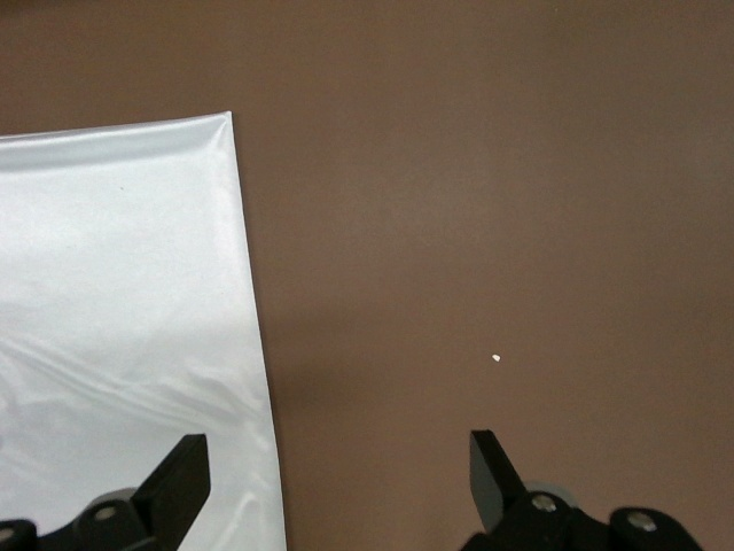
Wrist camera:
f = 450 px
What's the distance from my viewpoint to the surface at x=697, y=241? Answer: Depth: 23 inches.
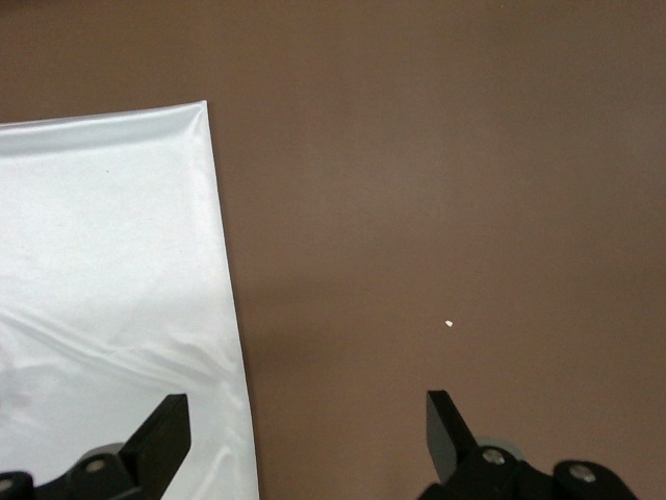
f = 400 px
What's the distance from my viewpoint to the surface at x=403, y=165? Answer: Depth: 22 inches.
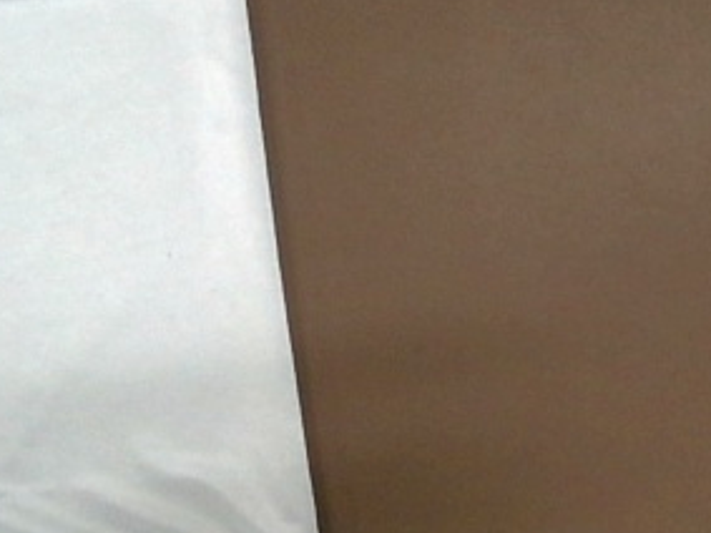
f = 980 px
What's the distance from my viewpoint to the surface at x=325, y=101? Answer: Depth: 23 inches.
